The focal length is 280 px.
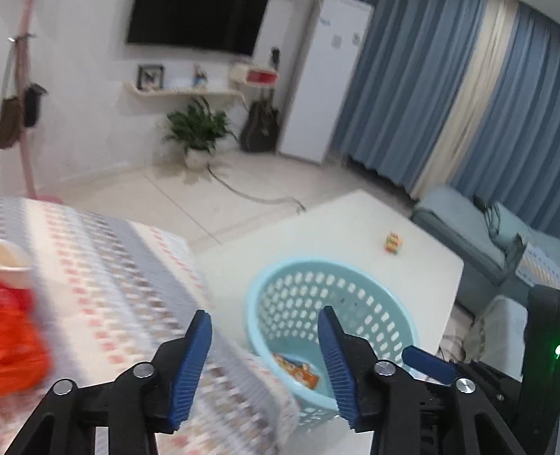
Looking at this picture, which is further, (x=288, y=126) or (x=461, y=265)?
(x=288, y=126)

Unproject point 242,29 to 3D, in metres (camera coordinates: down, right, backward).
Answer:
(-1.513, -0.260, -1.749)

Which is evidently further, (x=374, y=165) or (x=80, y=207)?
(x=374, y=165)

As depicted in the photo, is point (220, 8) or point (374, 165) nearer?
point (220, 8)

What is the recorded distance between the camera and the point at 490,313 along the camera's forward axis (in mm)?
1119

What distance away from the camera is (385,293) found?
0.439 m

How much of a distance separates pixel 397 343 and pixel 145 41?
1881 mm

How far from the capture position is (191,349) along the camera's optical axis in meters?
0.085

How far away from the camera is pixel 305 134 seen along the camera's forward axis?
2.590m

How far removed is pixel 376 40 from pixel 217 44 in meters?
1.581

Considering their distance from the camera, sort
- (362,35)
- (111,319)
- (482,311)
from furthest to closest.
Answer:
1. (362,35)
2. (482,311)
3. (111,319)

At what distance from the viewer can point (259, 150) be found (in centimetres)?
261.9

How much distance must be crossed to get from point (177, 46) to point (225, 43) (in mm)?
399

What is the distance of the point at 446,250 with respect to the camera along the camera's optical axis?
1.205 m

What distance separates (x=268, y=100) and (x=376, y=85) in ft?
3.567

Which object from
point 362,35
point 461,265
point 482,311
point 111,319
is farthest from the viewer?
point 362,35

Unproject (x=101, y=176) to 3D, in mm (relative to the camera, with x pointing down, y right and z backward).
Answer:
(-371, -1203, -1627)

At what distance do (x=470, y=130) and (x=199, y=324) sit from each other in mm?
2698

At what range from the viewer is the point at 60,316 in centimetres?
17.0

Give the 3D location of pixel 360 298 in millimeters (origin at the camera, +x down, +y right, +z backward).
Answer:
(124, 142, -471)

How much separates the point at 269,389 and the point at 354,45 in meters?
2.670

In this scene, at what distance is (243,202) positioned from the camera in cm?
182.2

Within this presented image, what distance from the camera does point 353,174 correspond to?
2865mm
